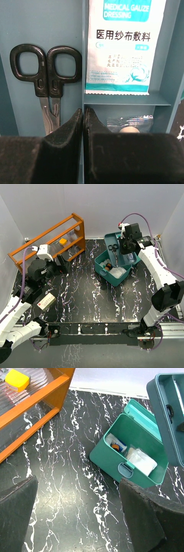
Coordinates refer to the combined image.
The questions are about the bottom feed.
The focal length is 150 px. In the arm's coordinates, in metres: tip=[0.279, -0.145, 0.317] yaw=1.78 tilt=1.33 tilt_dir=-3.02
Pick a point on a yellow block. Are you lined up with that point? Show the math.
Yellow block: pixel (17, 379)
Where the gripper would land if lowered vertically: (40, 512)
Error right in the picture: about -0.106 m
Error up in the picture: about 0.268 m
Picture right, in the arm's axes = (cos(yaw), sin(yaw)) = (cos(1.78), sin(1.78)) = (-0.208, 0.978)
Picture up, in the arm's axes = (-sin(yaw), cos(yaw)) = (-0.978, -0.208)
Move = error right * picture right + error up * picture up = -0.106 * (-0.208, 0.978) + 0.268 * (-0.978, -0.208) = (-0.240, -0.159) m
Target = tip + move = (0.279, -0.145) + (-0.240, -0.159) = (0.039, -0.304) m
Distance to move = sqrt((-0.240)^2 + (-0.159)^2) = 0.288 m
Lined up (within 0.02 m)? 0.288 >= 0.02, so no
